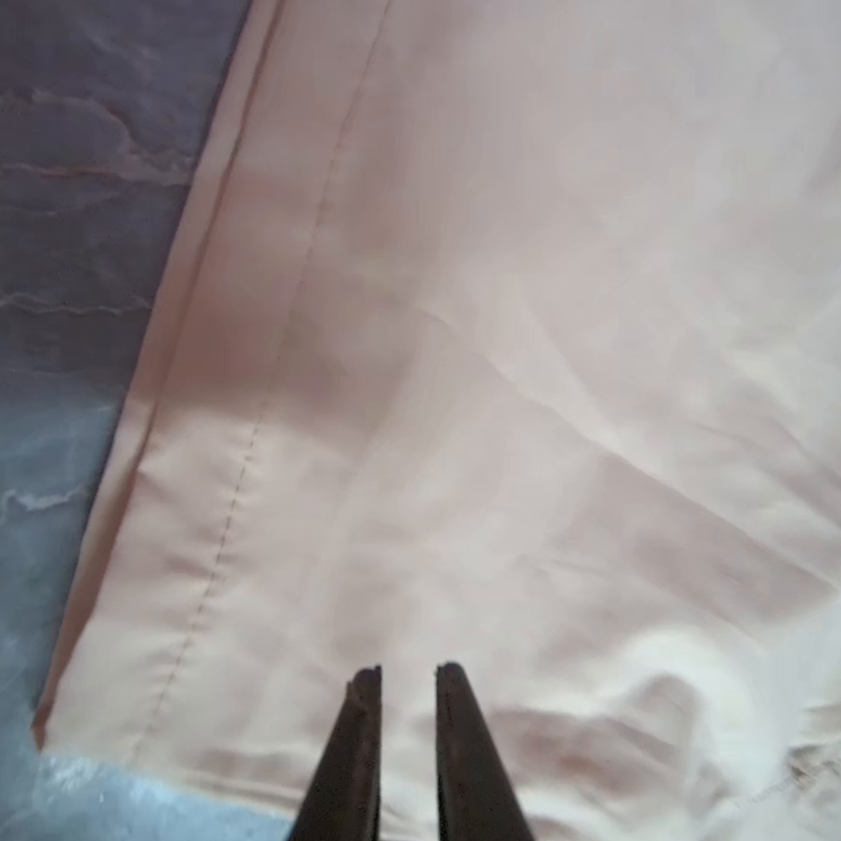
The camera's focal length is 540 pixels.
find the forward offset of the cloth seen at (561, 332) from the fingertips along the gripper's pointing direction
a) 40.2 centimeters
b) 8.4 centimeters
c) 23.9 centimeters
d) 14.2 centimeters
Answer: b) 8.4 centimeters
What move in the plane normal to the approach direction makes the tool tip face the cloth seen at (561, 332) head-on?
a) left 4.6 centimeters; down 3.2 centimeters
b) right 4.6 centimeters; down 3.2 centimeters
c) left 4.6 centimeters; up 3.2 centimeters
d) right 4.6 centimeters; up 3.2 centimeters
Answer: d) right 4.6 centimeters; up 3.2 centimeters
